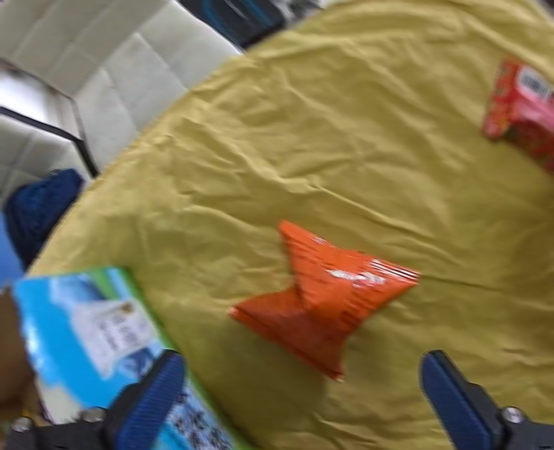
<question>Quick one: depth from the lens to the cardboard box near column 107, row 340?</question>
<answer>Measured from the camera, the cardboard box near column 107, row 340 is 14.5 cm away.</answer>
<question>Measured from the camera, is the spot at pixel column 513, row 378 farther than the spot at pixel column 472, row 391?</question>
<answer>yes</answer>
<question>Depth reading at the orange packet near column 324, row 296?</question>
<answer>Seen from the camera, the orange packet near column 324, row 296 lies at a depth of 15.5 cm.</answer>
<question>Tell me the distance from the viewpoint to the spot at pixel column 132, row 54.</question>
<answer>The camera is separated from the spot at pixel column 132, row 54 by 60.0 cm.</answer>
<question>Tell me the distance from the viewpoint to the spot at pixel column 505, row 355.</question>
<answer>The range from the camera to the spot at pixel column 505, row 355 is 14.9 cm.</answer>
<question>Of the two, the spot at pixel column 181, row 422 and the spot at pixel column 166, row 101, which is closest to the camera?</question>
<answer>In this photo, of the spot at pixel column 181, row 422 and the spot at pixel column 166, row 101, the one closer to the camera is the spot at pixel column 181, row 422.</answer>
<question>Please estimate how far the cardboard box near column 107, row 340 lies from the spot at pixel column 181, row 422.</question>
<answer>distance from the cardboard box near column 107, row 340 to the spot at pixel column 181, row 422 is roughly 6.9 cm</answer>
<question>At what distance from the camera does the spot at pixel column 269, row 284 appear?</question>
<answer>The depth of the spot at pixel column 269, row 284 is 18.6 cm.</answer>
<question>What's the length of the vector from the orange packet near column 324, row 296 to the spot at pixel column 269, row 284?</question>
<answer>As the crow flies, the orange packet near column 324, row 296 to the spot at pixel column 269, row 284 is 4.3 cm.</answer>
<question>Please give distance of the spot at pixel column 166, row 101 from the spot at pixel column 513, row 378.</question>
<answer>In the real scene, the spot at pixel column 166, row 101 and the spot at pixel column 513, row 378 are separated by 68.7 cm, point to point.</answer>
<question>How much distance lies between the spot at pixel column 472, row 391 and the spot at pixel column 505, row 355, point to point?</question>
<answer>The 3D distance between the spot at pixel column 472, row 391 and the spot at pixel column 505, row 355 comes to 13.9 cm.</answer>
